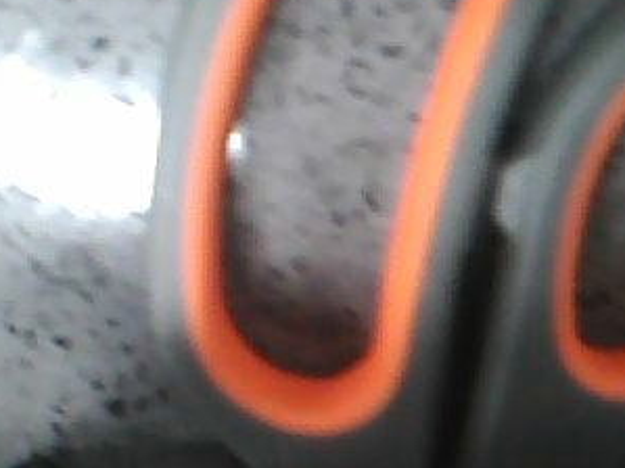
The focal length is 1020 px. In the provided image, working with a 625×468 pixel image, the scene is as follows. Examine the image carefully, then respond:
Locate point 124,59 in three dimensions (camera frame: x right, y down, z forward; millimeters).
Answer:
(-20, -19, 112)

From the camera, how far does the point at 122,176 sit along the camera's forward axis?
11.5cm

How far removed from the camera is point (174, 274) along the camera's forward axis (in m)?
0.108

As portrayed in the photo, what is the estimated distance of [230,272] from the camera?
0.385 feet

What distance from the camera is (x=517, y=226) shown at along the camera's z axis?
108mm

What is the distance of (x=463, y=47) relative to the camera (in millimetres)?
103

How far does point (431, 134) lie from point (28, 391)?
0.183 feet

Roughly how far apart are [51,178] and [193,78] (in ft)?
0.069

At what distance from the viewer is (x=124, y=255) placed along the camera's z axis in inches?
4.60

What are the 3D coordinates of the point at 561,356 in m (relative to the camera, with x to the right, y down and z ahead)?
(0.027, 0.013, 0.110)

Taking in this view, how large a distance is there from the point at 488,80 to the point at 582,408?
0.038 metres

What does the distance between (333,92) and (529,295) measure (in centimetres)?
3.1

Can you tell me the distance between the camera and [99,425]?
4.79 inches

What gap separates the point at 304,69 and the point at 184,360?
0.034m

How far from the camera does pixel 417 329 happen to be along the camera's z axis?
0.109 m

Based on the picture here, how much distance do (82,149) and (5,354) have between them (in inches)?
1.02

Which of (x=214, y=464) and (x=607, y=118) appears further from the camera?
(x=214, y=464)

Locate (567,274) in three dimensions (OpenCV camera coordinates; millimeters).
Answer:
(27, 4, 109)

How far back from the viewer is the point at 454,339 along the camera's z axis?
0.367ft
